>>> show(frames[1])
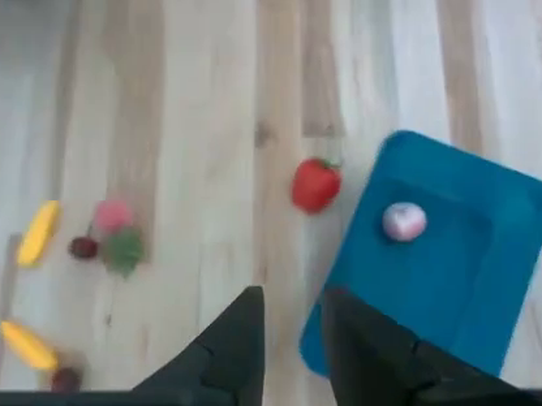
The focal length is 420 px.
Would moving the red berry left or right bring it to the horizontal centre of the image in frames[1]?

Right

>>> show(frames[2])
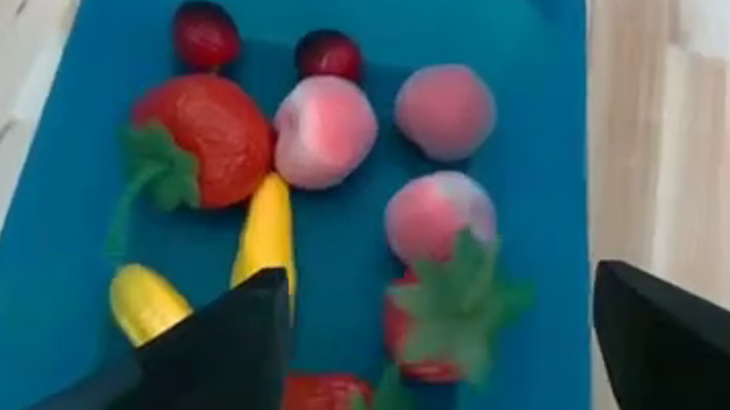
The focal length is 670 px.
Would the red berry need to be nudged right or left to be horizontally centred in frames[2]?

Right

